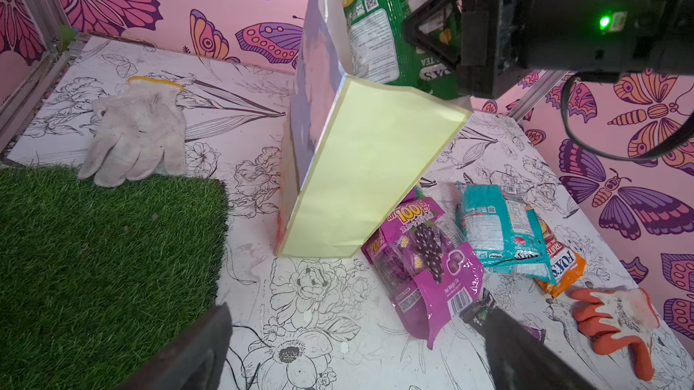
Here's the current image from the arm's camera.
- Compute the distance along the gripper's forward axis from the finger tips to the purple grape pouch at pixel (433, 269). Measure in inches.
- 7.7 in.
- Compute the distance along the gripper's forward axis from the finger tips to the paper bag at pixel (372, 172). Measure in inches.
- 5.9 in.
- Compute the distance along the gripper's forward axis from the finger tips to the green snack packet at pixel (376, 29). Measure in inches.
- 7.9 in.
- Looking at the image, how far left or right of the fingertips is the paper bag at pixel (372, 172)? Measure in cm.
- Right 1.8 cm.
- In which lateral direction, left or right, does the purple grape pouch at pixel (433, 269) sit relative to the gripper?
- Right.
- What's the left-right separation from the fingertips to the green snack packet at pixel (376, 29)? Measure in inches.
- Right 0.9 in.
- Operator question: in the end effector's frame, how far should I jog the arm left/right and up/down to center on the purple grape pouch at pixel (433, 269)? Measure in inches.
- Right 4.2 in, down 6.9 in.
